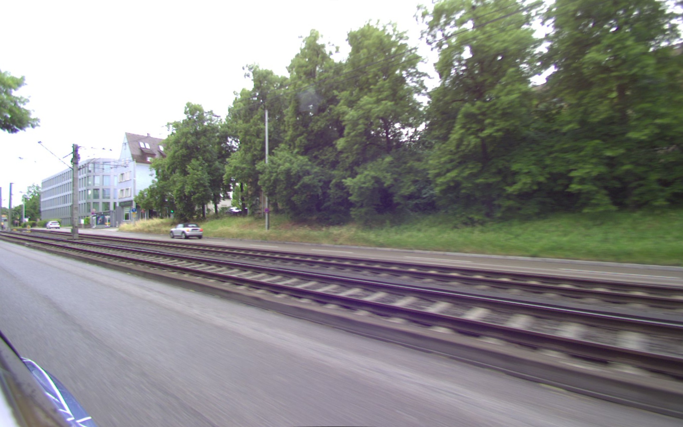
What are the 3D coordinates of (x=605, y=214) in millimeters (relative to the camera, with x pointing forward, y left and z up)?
(17776, -13502, -105)

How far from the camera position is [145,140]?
70.4 metres

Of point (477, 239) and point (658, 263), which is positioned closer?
point (658, 263)

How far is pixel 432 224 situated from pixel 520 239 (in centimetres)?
594

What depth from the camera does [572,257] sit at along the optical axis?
14671mm

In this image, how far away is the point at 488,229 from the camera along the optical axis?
19644 millimetres

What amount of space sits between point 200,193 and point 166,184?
8107mm

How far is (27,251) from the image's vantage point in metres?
18.8

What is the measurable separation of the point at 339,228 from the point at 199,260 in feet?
46.6

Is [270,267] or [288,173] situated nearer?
[270,267]

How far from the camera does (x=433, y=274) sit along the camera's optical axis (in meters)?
10.0

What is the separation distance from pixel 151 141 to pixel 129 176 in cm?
914

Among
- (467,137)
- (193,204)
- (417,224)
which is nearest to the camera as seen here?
(467,137)

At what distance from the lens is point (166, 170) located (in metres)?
44.4

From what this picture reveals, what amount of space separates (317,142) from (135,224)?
1483 inches

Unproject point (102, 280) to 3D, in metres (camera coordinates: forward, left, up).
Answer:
(9.14, 6.03, -1.71)

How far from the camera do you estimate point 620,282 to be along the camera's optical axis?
26.8ft

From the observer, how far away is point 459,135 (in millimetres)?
19348

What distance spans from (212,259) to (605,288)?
12.0 meters

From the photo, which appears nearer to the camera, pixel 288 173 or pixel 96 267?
pixel 96 267

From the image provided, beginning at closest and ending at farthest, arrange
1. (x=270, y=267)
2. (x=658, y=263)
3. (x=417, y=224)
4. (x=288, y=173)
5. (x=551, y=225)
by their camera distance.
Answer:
(x=270, y=267)
(x=658, y=263)
(x=551, y=225)
(x=417, y=224)
(x=288, y=173)

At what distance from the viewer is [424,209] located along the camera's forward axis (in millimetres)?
32428

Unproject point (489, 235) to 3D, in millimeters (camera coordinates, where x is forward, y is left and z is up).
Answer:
(18477, -7982, -1172)
